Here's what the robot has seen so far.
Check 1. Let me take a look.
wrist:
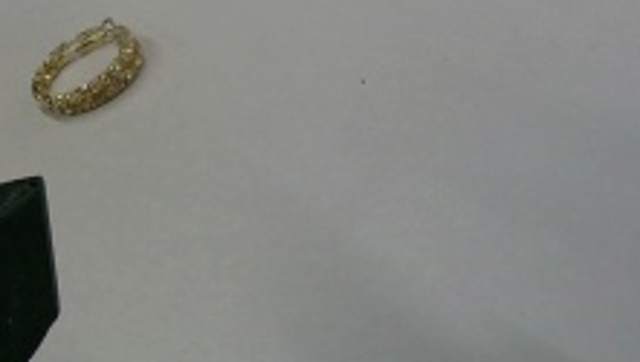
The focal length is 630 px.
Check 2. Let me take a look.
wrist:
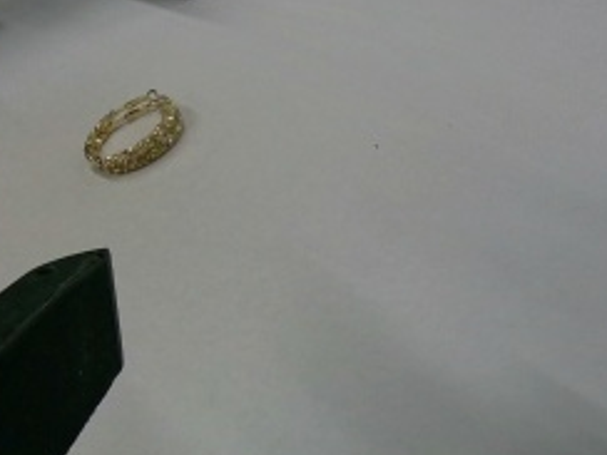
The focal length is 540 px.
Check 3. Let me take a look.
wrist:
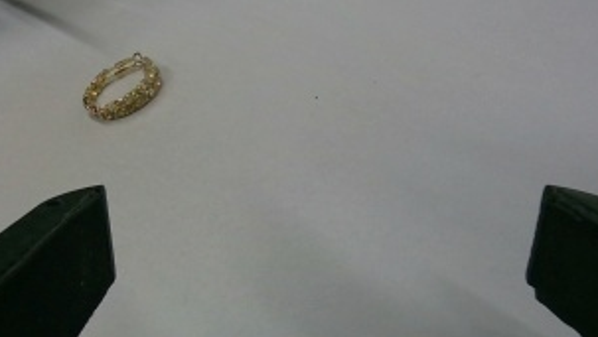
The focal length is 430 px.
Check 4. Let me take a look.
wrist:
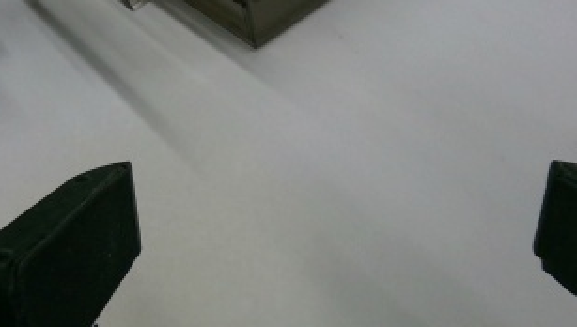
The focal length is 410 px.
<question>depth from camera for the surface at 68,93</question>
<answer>roughly 266 mm</answer>
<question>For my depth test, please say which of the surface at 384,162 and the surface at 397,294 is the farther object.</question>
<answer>the surface at 384,162</answer>
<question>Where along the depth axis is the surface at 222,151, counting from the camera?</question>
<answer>roughly 226 mm</answer>
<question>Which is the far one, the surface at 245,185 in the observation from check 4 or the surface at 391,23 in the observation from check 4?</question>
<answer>the surface at 391,23 in the observation from check 4</answer>
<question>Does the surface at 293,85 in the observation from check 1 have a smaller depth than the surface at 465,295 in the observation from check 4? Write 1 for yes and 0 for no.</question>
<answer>0</answer>
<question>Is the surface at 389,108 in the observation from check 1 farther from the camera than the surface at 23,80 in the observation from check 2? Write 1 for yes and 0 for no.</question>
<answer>0</answer>
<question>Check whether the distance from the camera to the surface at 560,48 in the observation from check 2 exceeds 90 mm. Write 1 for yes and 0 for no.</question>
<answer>1</answer>
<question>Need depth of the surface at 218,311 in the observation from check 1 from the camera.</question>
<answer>roughly 159 mm</answer>
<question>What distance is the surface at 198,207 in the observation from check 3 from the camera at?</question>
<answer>roughly 169 mm</answer>
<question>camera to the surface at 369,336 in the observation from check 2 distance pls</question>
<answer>roughly 146 mm</answer>
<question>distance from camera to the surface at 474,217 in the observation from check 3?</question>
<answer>roughly 142 mm</answer>
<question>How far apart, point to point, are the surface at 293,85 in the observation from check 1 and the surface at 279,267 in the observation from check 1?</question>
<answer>roughly 71 mm</answer>
